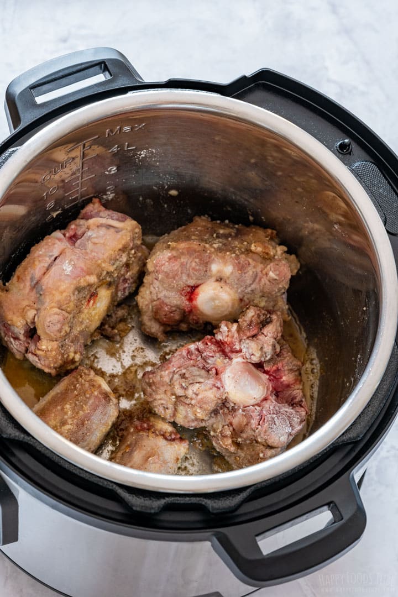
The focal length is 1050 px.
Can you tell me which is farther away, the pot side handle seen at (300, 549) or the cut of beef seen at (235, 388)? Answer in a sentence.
Seen from the camera, of the pot side handle seen at (300, 549) and the cut of beef seen at (235, 388) the further one is the cut of beef.
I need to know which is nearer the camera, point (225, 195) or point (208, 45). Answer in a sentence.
Of point (225, 195) and point (208, 45), the lower depth value goes to point (225, 195).
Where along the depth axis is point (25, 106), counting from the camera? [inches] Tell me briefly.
Measured from the camera, point (25, 106) is 27.2 inches away.
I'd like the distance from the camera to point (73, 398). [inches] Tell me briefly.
The z-distance from the camera to point (73, 398) is 27.8 inches.
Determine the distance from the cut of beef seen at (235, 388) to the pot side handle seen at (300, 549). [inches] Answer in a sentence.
The cut of beef seen at (235, 388) and the pot side handle seen at (300, 549) are 5.2 inches apart.
